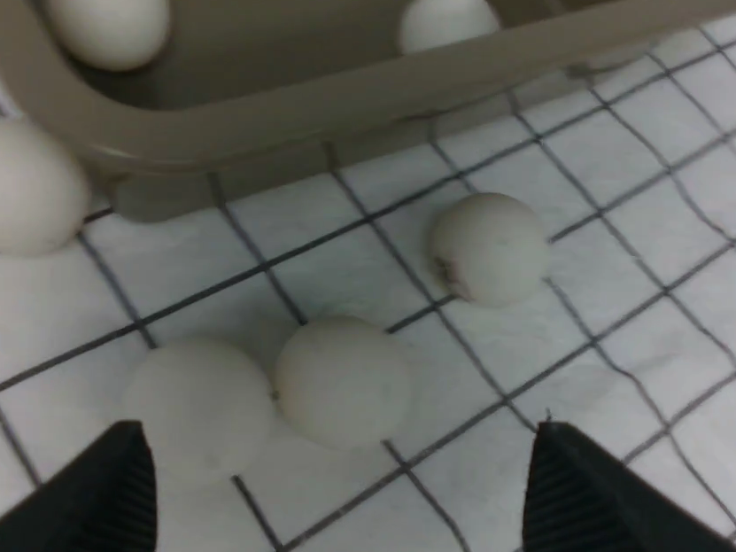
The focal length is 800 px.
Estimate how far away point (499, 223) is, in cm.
26.6
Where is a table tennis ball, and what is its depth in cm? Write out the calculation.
Position in the image: (341, 364)
Endpoints: (277, 391), (409, 373)
Span in the image = √((409 - 277)² + (391 - 373)²) = 133 px
True span ≈ 4.0 cm
Distance from the camera = focal length · true span / span in the image = 800 · 4.0 / 133 = 24.1 cm
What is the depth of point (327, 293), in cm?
27.6
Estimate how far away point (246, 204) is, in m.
0.28
